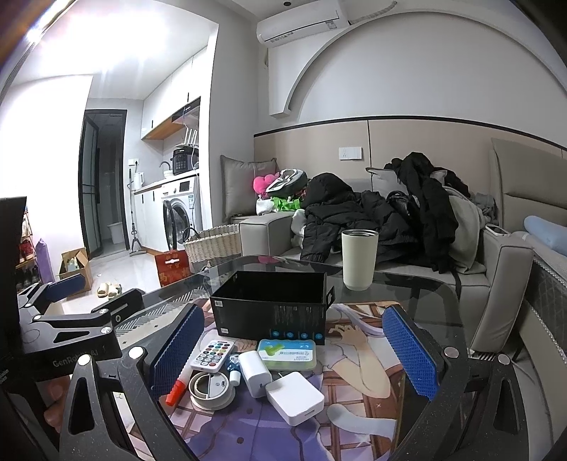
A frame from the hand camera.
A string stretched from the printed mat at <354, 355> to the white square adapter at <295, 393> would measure 116 millimeters.
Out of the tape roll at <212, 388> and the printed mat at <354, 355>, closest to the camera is the tape roll.
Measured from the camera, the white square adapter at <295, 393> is 188 millimeters away.
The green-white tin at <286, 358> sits 250 millimeters from the camera.
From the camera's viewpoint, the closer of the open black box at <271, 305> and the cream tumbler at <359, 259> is the open black box.
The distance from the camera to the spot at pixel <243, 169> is 1521 millimeters.
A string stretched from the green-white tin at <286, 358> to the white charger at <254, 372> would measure 63 millimeters.
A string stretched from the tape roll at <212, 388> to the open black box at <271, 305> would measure 134 millimeters.
